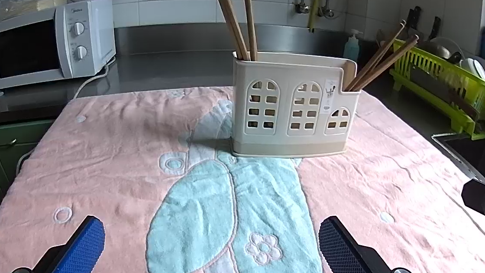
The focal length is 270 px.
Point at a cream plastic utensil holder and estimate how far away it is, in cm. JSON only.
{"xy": [292, 110], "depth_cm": 36.0}
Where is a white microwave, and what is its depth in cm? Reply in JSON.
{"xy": [66, 41], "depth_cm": 68.1}
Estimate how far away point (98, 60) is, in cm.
78.5
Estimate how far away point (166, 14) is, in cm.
103.5
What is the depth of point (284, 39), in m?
1.144
